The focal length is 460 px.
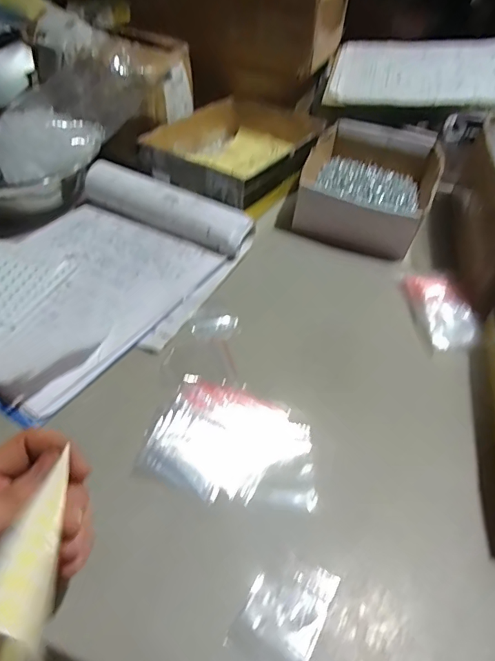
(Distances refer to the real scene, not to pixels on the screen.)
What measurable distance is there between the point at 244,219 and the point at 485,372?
0.301 metres

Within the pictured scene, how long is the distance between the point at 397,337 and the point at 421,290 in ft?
0.239

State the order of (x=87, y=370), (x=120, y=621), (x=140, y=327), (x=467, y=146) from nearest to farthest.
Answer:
(x=120, y=621) < (x=87, y=370) < (x=140, y=327) < (x=467, y=146)

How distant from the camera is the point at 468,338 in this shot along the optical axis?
1.558 feet

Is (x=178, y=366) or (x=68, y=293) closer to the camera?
(x=178, y=366)

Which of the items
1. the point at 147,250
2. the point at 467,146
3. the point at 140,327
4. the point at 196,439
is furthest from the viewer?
the point at 467,146

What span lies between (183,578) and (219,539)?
1.36 inches

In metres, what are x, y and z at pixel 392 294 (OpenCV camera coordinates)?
(0.165, -0.040, 0.518)

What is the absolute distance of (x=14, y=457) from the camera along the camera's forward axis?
0.859ft

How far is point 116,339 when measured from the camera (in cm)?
42.6

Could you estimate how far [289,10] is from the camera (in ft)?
2.089

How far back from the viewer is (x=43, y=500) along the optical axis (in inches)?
7.62

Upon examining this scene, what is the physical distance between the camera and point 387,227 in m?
0.546

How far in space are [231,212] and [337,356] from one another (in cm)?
21.1

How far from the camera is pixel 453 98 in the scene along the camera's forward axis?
2.251 feet

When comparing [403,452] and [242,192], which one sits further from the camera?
[242,192]

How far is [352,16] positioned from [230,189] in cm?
59.4

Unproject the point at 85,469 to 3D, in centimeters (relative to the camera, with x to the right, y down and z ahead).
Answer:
(-8.8, 7.5, 24.7)

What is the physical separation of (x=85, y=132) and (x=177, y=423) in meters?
0.387

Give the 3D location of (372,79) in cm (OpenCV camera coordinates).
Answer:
(20.6, -41.3, 75.0)

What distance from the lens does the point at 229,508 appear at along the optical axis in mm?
333

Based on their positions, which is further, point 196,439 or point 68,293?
point 68,293

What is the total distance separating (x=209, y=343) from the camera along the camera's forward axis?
0.441 meters
